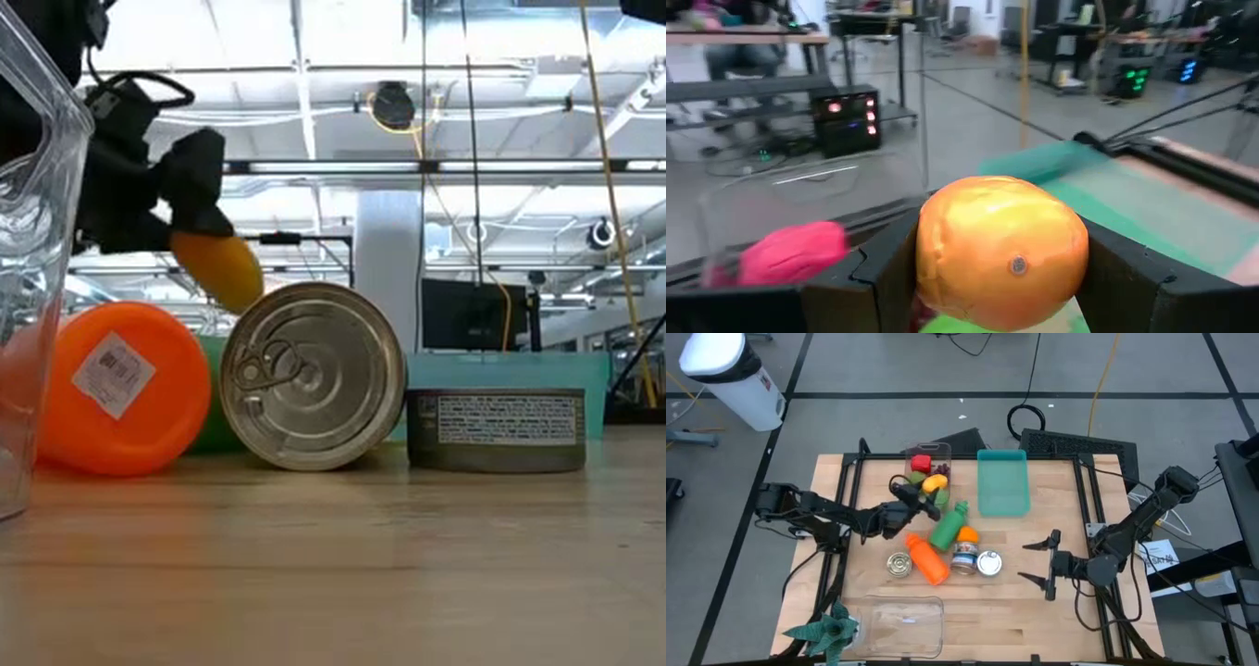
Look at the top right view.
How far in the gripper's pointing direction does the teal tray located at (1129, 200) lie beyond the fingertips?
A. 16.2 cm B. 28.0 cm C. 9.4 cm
B
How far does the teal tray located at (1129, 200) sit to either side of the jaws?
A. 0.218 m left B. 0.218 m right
B
